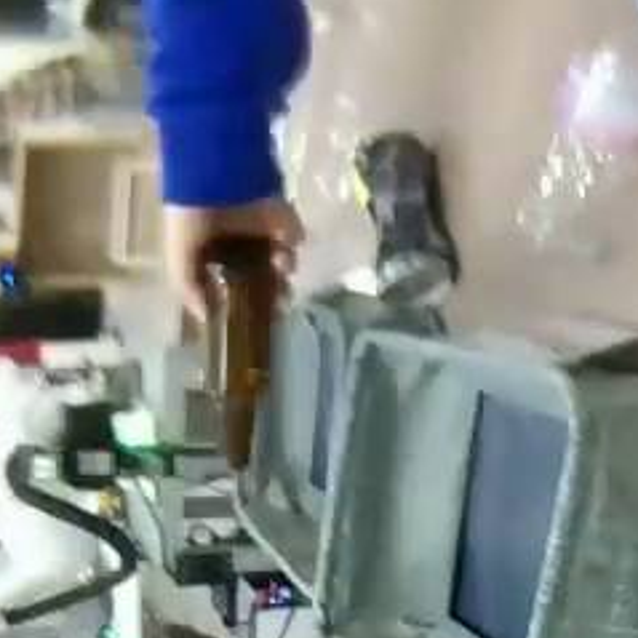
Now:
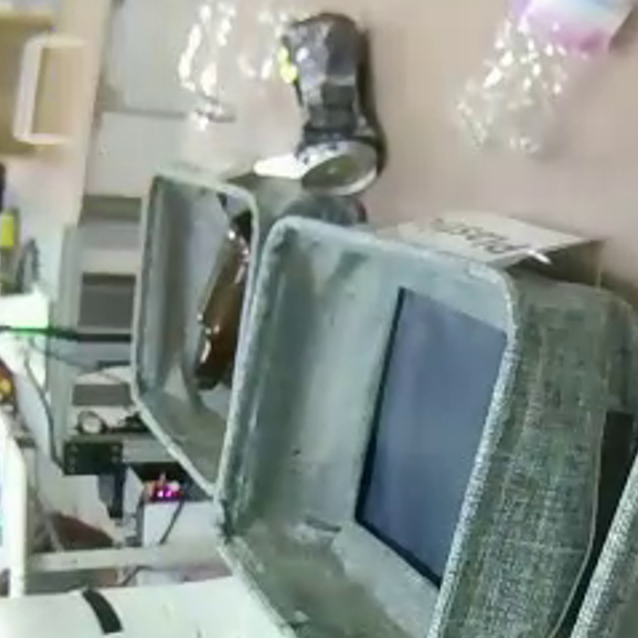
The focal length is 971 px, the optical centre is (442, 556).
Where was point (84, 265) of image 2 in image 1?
[185, 382]
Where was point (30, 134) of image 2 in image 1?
[125, 256]
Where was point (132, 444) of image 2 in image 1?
[241, 554]
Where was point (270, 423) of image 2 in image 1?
[363, 526]
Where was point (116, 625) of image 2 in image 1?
out of view
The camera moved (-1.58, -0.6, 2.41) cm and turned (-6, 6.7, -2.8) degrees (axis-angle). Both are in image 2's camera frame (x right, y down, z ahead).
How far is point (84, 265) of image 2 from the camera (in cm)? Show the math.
Match in image 1: (185, 382)
Lens distortion: too large to triangulate
Estimated depth ≈ 218.9 cm
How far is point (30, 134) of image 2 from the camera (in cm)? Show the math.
Match in image 1: (125, 256)
Lens distortion: too large to triangulate
Estimated depth ≈ 210.0 cm
